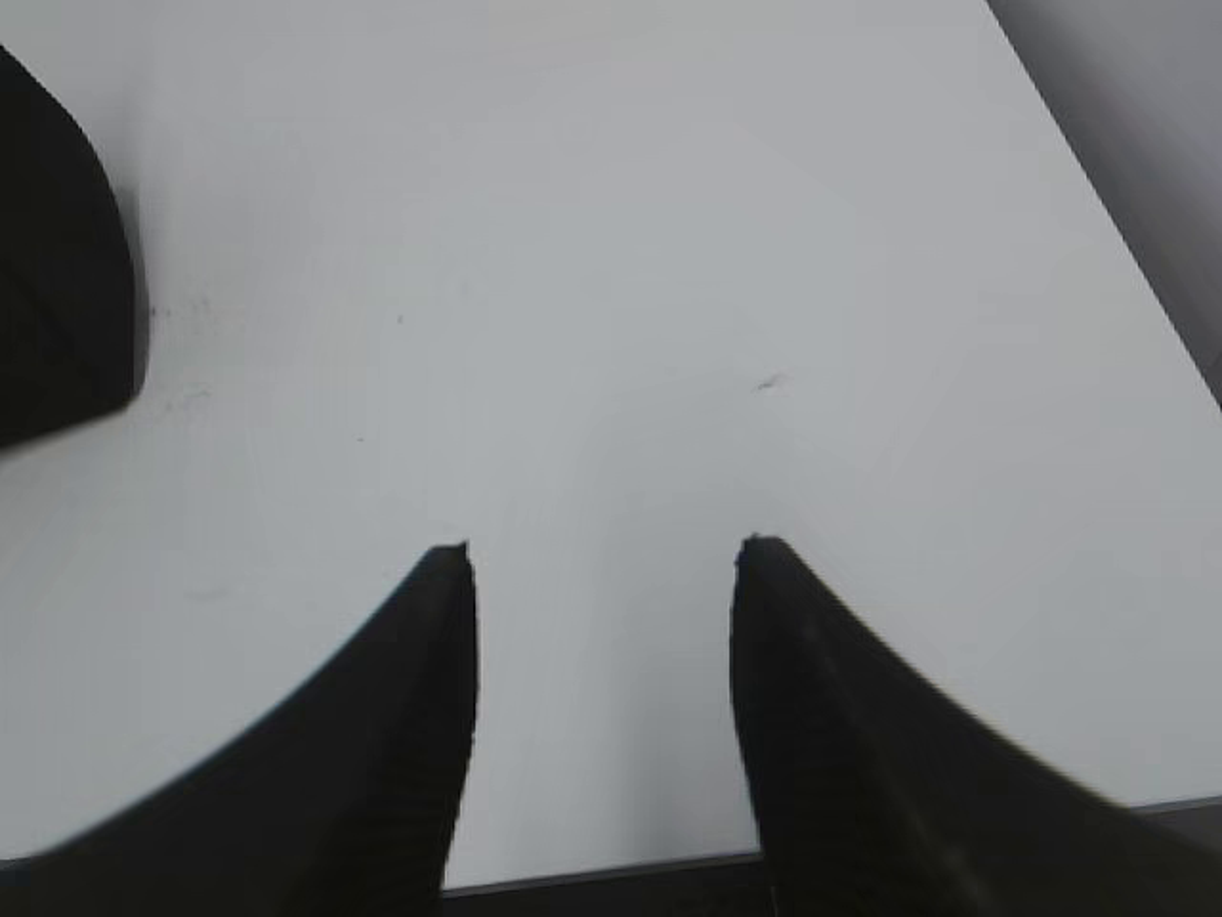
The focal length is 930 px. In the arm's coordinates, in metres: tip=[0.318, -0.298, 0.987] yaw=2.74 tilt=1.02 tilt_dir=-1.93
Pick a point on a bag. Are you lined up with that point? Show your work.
Bag: pixel (60, 251)
Where the gripper would land, going straight down: (648, 871)
Offset right in the picture ≈ -0.215 m
Offset up in the picture ≈ 0.215 m
Picture right, in the arm's axes = (cos(yaw), sin(yaw)) = (cos(2.74), sin(2.74)) = (-0.920, 0.391)
Picture up, in the arm's axes = (-sin(yaw), cos(yaw)) = (-0.391, -0.920)
Move = offset right · picture right + offset up · picture up = -0.215 · (-0.920, 0.391) + 0.215 · (-0.391, -0.920) = (0.114, -0.282) m
Goal = tip + move = (0.318, -0.298) + (0.114, -0.282) = (0.432, -0.580) m
Length of the move = √(0.114² + (-0.282)²) = 0.304 m
Lined up (within 0.02 m)? 0.304 ≥ 0.02, so no
